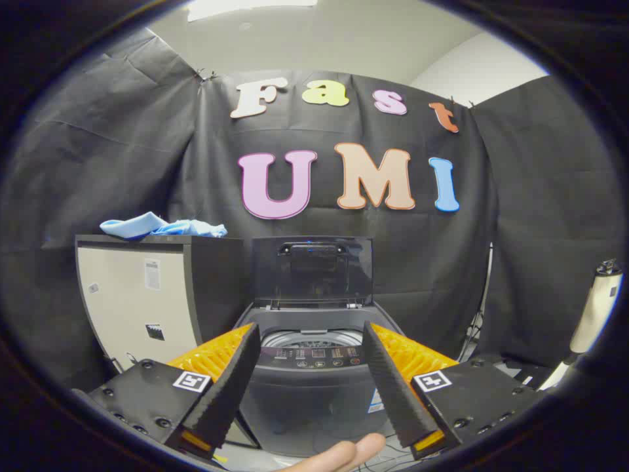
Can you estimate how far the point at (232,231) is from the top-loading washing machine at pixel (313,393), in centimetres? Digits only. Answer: 69.2
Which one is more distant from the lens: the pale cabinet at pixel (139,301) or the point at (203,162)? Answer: point at (203,162)
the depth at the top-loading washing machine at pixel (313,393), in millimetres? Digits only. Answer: 284
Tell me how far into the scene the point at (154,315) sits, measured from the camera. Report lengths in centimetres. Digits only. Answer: 27.1
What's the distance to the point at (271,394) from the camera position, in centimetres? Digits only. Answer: 27.9
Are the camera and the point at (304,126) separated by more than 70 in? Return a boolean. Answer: False
